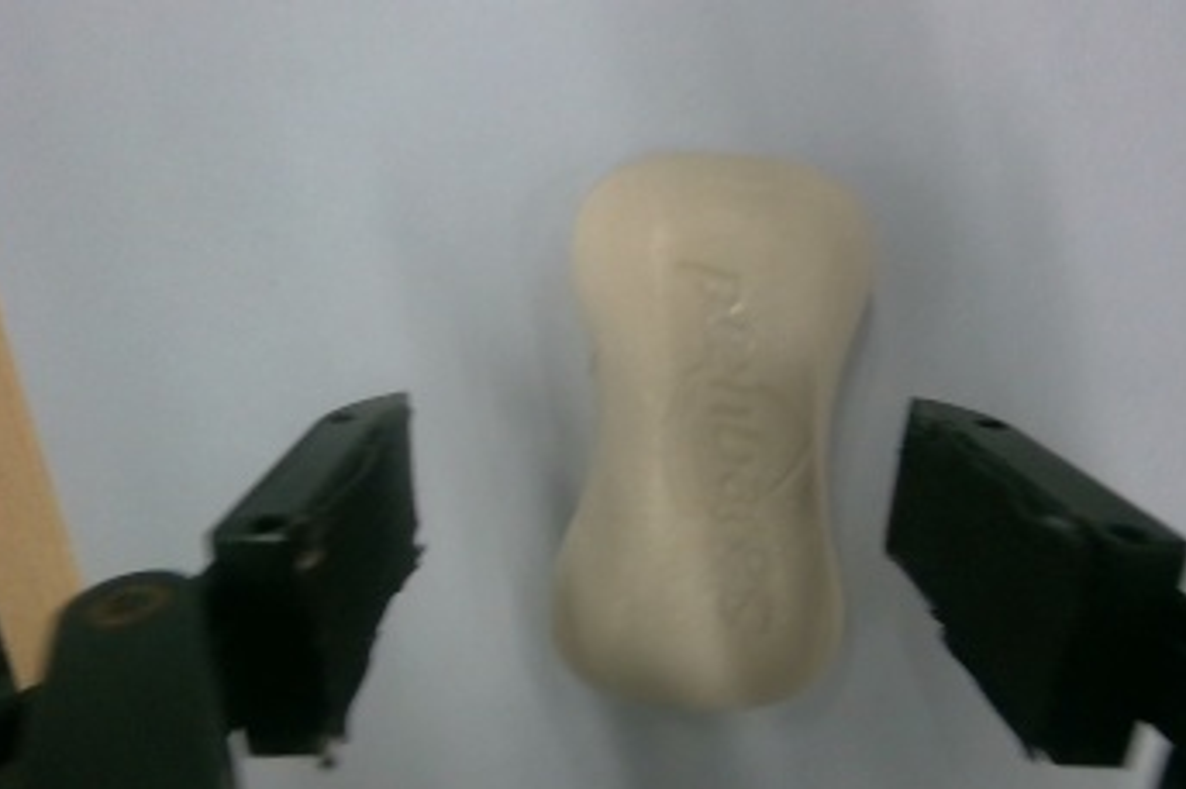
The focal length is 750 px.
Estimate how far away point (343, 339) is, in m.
0.143
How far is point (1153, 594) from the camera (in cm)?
6.6
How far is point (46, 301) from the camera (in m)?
0.141
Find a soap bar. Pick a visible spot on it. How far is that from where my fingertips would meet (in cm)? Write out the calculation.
Where the fingertips would meet: pixel (637, 456), depth ≈ 11.2 cm
Soap bar: pixel (718, 442), depth ≈ 11.5 cm
Ahead = object depth - fingertip depth = 11.5 - 11.2 = 0.3 cm
Right of the fingertips ≈ 1.3 cm
Down from the fingertips ≈ -0.2 cm
Straight-line distance = √(ahead² + right² + down²) = √(0.3² + 1.3² + (-0.2)²) = 1.3 cm
